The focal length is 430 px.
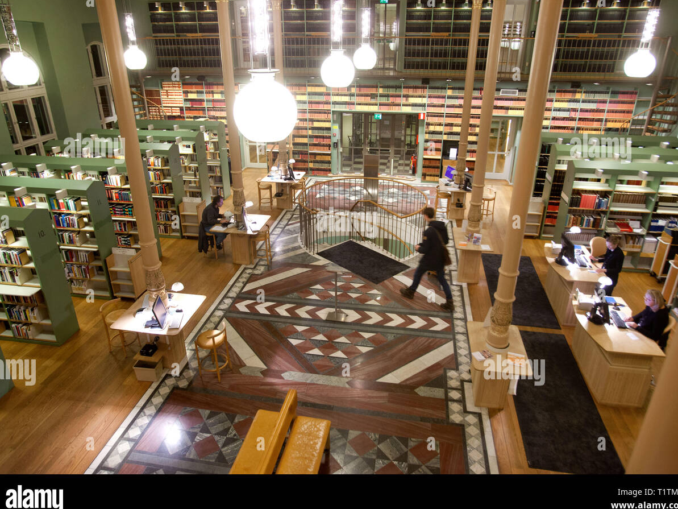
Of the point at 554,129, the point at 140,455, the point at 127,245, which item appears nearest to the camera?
the point at 140,455

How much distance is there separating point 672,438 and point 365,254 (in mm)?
6620

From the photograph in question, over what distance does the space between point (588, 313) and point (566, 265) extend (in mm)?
1423

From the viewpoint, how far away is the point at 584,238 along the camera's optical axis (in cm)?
913

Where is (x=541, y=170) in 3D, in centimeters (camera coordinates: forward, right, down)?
(1131, 541, -223)

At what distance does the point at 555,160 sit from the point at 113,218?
31.5ft

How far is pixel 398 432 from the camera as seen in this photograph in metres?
4.99

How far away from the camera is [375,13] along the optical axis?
13.2 meters

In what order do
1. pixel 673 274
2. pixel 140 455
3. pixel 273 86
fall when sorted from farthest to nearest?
pixel 673 274 > pixel 140 455 > pixel 273 86

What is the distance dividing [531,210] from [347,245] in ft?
16.2

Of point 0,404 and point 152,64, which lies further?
point 152,64

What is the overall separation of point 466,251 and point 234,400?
16.1ft

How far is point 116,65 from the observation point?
5.23 m

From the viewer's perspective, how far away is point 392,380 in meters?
5.79

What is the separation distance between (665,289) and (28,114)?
15.1 m

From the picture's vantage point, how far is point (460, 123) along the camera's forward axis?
13.7 m

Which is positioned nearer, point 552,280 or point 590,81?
point 552,280

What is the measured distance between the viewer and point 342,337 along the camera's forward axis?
261 inches

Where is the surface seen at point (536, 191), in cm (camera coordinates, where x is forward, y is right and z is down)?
(1176, 548, -174)

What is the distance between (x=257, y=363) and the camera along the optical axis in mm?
6089

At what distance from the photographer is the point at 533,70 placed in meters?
4.08

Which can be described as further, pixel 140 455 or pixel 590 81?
pixel 590 81

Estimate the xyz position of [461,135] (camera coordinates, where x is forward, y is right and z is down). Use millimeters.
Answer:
(10580, 3065, -2961)
